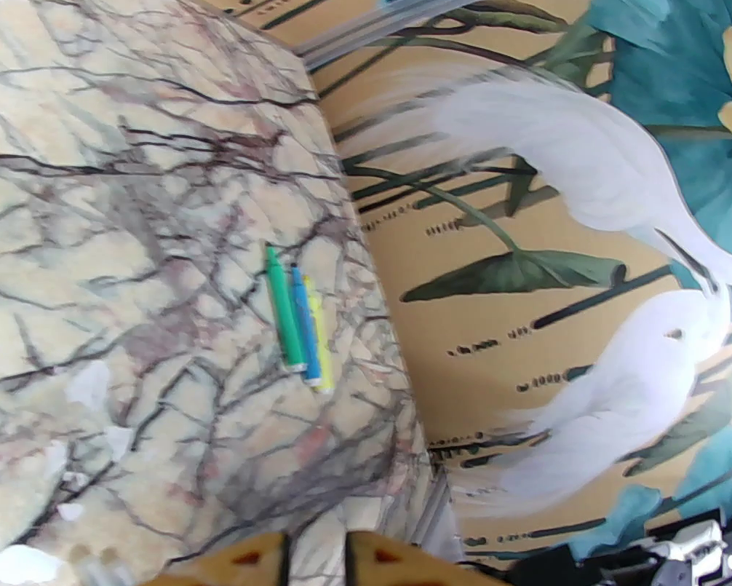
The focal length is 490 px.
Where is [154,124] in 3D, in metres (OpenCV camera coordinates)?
(-0.167, -0.139, 0.349)

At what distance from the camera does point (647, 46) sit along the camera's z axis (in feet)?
1.919

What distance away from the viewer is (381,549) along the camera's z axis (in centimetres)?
7.9

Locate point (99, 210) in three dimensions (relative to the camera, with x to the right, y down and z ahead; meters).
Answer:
(-0.171, -0.055, 0.277)

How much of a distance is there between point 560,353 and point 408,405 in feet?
0.826

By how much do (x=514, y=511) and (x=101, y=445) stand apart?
2.397 ft

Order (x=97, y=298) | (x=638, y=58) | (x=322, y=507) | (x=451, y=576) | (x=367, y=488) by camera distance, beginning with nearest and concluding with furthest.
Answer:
(x=451, y=576) → (x=97, y=298) → (x=322, y=507) → (x=367, y=488) → (x=638, y=58)

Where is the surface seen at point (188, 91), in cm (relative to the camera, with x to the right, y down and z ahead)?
(-16.1, -19.0, 40.2)

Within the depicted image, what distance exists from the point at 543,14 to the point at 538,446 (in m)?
0.694

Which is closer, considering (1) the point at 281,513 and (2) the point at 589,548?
(1) the point at 281,513

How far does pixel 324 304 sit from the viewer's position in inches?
21.20

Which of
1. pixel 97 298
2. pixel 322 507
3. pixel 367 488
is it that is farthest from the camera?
pixel 367 488

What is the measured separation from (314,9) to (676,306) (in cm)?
70.5

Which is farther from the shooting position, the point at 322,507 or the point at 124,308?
the point at 322,507

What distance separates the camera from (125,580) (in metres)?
0.212

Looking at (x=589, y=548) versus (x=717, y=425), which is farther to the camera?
(x=589, y=548)

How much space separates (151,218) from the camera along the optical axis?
0.323 m

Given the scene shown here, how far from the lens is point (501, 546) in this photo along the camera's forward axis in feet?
2.537

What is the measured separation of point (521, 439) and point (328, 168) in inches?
20.41

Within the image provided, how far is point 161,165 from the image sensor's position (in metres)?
0.346

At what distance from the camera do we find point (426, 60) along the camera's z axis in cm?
70.4

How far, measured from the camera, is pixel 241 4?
0.543 meters

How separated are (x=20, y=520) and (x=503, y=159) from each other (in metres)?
0.715
